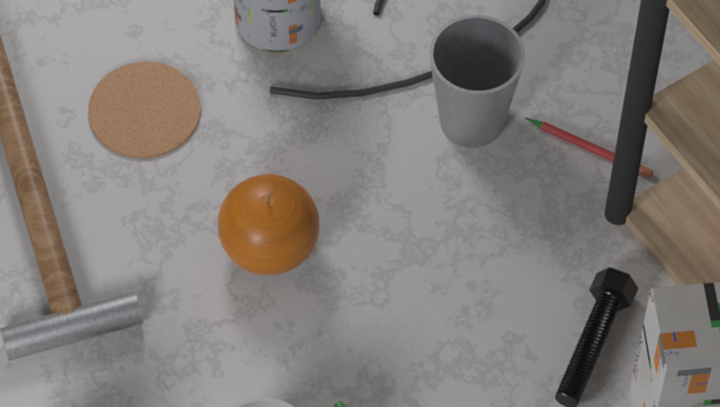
How wide does the coaster measure?
[1] 0.05 m
[2] 0.18 m
[3] 0.09 m
Answer:
3
What's the real length of the cup at 476,68, longest dimension?
[1] 0.08 m
[2] 0.11 m
Answer:
2
For my lab report, what is the width of the cup at 476,68?
[1] 0.28 m
[2] 0.07 m
[3] 0.03 m
[4] 0.14 m
Answer:
2
